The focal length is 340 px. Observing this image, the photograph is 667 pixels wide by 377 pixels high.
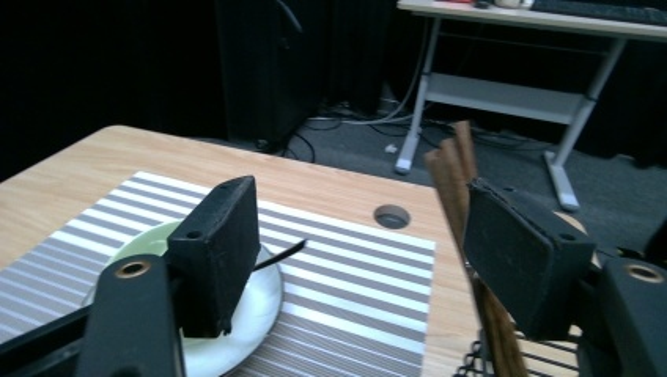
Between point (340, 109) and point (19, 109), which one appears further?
point (340, 109)

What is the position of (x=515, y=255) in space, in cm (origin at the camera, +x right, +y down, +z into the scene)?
(4.2, 1.5, 7.8)

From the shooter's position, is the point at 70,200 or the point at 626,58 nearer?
the point at 70,200

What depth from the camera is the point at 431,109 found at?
2107mm

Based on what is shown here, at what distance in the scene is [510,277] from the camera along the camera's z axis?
80 millimetres

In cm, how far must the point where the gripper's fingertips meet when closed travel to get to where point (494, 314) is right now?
11.4

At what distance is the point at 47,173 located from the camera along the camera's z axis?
512 mm

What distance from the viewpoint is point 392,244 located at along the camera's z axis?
420 millimetres

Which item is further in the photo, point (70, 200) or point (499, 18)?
point (499, 18)

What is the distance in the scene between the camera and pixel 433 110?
211.0 cm

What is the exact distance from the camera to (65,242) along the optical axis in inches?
15.92

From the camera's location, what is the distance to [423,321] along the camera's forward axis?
0.34 metres

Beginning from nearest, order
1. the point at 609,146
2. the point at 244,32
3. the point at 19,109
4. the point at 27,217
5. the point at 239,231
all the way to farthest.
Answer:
the point at 239,231 < the point at 27,217 < the point at 19,109 < the point at 244,32 < the point at 609,146

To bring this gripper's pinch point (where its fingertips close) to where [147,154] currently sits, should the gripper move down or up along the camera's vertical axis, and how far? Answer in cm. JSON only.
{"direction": "up", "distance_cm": 6.3}

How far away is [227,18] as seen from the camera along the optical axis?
1367 mm

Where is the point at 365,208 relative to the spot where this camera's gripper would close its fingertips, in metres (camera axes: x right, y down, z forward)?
(0.037, 0.021, 0.361)

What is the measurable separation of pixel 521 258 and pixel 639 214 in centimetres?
193.8

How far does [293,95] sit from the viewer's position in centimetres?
173.1

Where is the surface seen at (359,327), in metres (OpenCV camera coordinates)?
(0.026, 0.135, 0.330)

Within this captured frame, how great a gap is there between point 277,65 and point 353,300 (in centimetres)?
133.6

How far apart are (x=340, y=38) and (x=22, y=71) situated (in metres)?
1.46

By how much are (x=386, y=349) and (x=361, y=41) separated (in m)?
1.89

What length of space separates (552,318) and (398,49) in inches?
80.21

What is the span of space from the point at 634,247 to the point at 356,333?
1.54 meters

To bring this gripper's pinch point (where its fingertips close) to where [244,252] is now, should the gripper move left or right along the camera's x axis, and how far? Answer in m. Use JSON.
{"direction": "left", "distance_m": 0.032}

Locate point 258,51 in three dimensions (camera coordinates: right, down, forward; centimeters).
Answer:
(-31.0, -58.1, 143.8)

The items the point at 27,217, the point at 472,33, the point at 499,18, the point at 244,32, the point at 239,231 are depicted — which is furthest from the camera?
the point at 472,33
